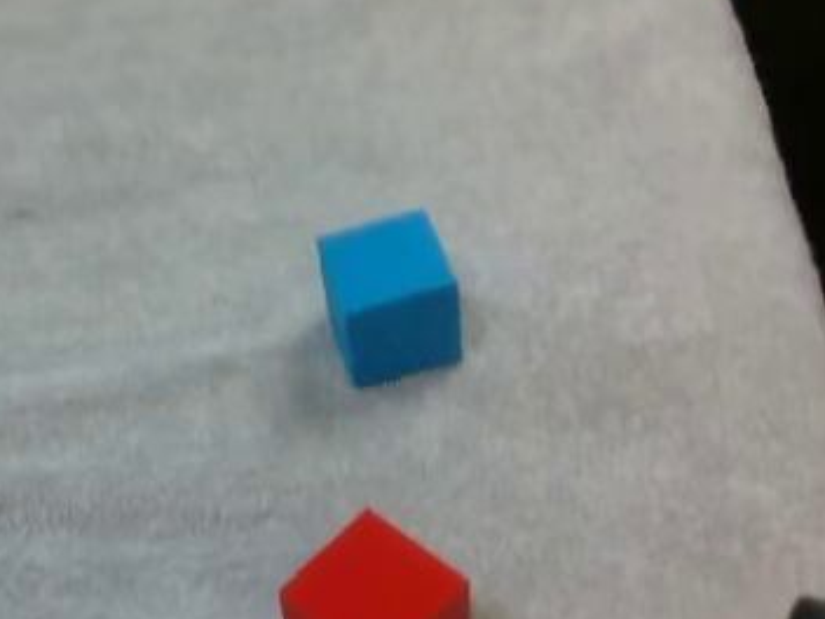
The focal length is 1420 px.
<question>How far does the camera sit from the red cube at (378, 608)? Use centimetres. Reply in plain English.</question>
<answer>The red cube at (378, 608) lies at roughly 40.7 centimetres from the camera.</answer>
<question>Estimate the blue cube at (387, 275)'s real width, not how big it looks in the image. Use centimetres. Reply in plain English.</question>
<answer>The width of the blue cube at (387, 275) is 4.5 centimetres.</answer>
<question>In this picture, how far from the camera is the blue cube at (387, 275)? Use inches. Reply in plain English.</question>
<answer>From the viewpoint of this photo, the blue cube at (387, 275) is 19.0 inches away.</answer>
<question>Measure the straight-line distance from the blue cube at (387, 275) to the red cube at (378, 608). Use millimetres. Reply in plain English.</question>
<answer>The straight-line distance between the blue cube at (387, 275) and the red cube at (378, 608) is 127 millimetres.</answer>
